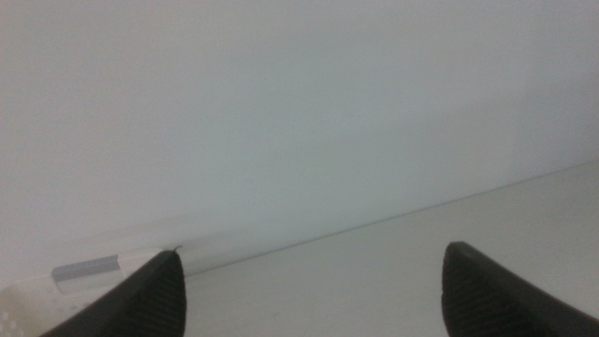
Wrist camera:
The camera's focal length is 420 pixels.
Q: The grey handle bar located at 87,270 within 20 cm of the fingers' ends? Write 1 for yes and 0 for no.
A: 0
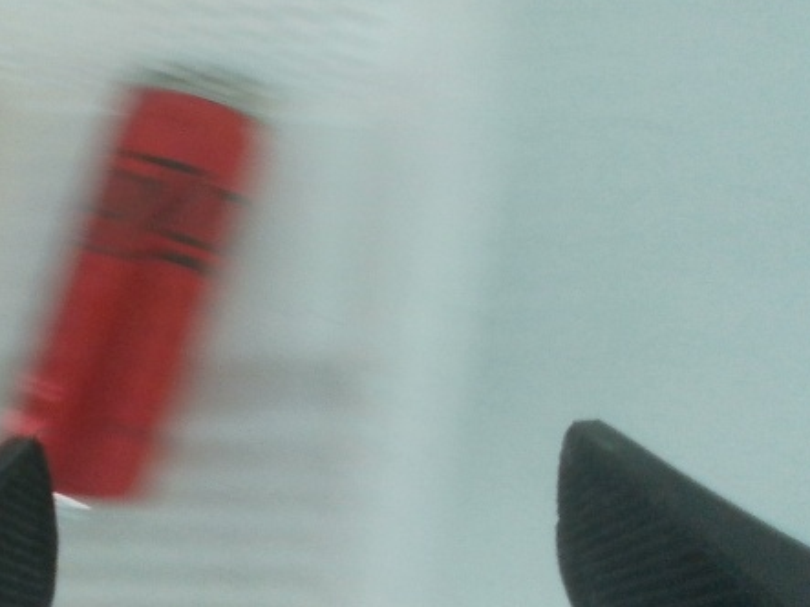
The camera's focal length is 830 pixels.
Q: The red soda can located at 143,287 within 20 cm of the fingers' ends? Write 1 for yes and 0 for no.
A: 1
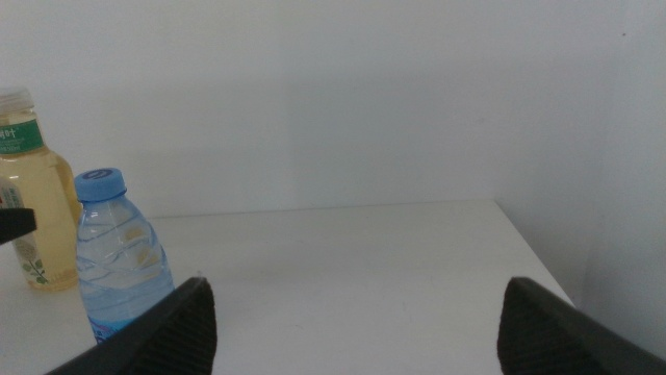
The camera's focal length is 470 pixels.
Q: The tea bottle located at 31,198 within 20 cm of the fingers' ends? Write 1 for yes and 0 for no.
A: 0
